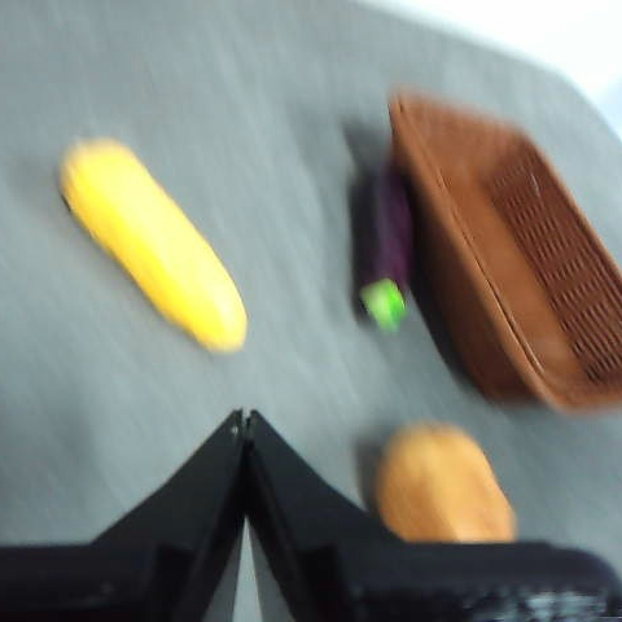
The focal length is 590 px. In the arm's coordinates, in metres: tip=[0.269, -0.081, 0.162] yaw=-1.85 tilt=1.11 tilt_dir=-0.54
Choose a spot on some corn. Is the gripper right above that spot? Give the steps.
Corn: pixel (153, 245)
Where the gripper would land: (78, 593)
Gap right in the image ≈ 0.002 m
Gap up in the image ≈ 0.162 m
Image right, in the arm's axes = (cos(yaw), sin(yaw)) = (cos(-1.85), sin(-1.85)) = (-0.276, -0.961)
Image up, in the arm's axes = (-sin(yaw), cos(yaw)) = (0.961, -0.276)
Move = gap right × image right + gap up × image up = 0.002 × (-0.276, -0.961) + 0.162 × (0.961, -0.276) = (0.155, -0.047) m
Target = tip + move = (0.269, -0.081) + (0.155, -0.047) = (0.424, -0.128) m
Length of the move = √(0.155² + (-0.047)²) = 0.162 m
Lined up (within 0.02 m)? 0.162 ≥ 0.02, so no
